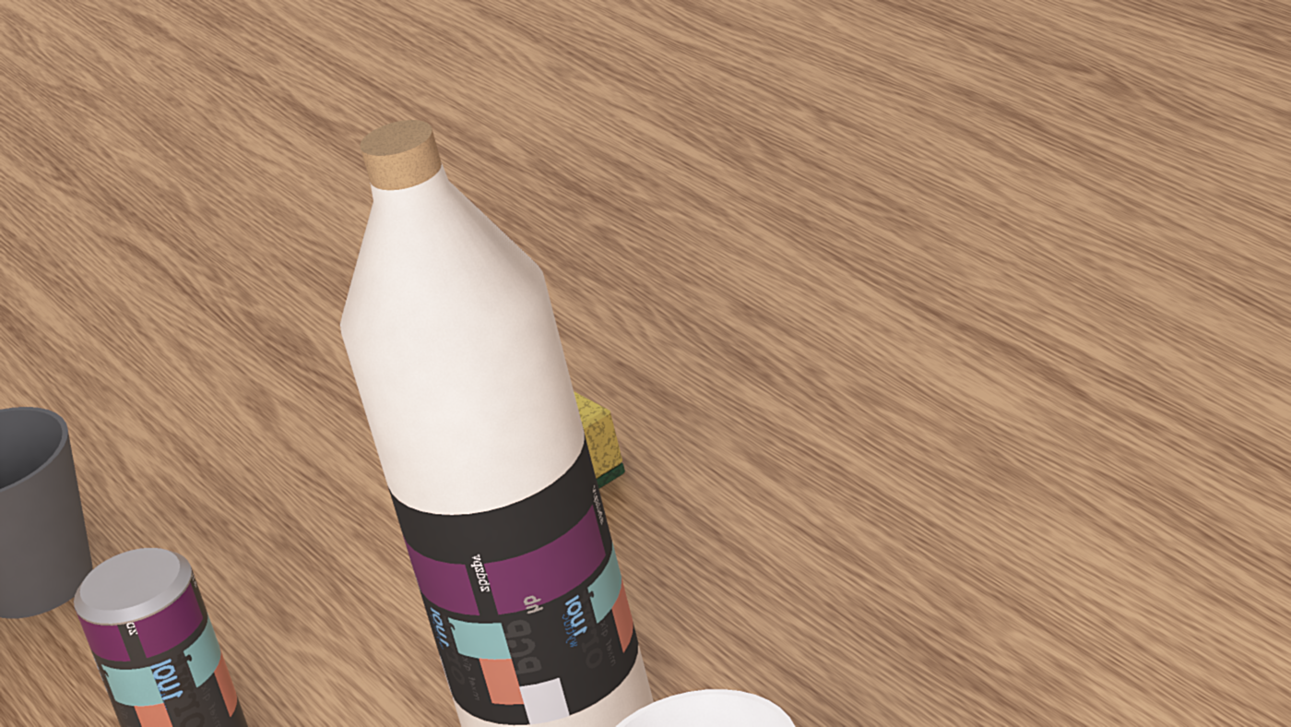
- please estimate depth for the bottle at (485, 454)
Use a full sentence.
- The bottle at (485, 454) has a depth from the camera of 1.1 metres.
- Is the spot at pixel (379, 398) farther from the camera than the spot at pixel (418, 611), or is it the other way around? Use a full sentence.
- When the spot at pixel (379, 398) and the spot at pixel (418, 611) are compared by camera distance, the farther is the spot at pixel (418, 611).
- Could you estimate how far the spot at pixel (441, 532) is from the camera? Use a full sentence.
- The picture puts the spot at pixel (441, 532) at a depth of 1.2 metres.
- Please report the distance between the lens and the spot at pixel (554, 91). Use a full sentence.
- From the viewpoint of this photo, the spot at pixel (554, 91) is 1.9 metres away.
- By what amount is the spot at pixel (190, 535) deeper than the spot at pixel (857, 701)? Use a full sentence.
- Measured from the camera, the spot at pixel (190, 535) sits behind the spot at pixel (857, 701) by 0.2 metres.
